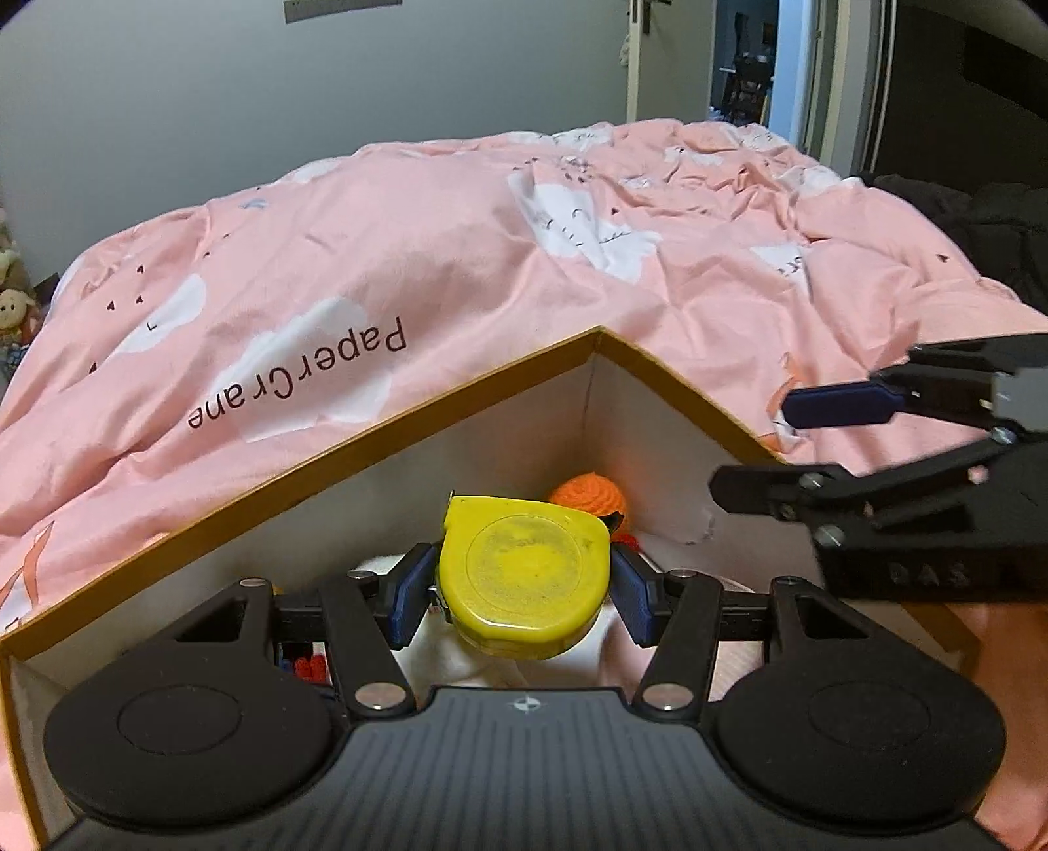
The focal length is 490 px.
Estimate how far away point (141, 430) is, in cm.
27.6
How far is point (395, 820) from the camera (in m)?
0.039
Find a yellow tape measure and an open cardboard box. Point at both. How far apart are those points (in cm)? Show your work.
Yellow tape measure: pixel (524, 583), depth ≈ 12.8 cm
Open cardboard box: pixel (396, 425), depth ≈ 16.9 cm
Gap across the image ≈ 6.3 cm
Depth gap = 16.9 - 12.8 = 4.1 cm
Total distance = √(gap across the image² + depth gap²) = √(6.3² + 4.1²) = 7.5 cm
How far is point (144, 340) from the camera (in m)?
0.337
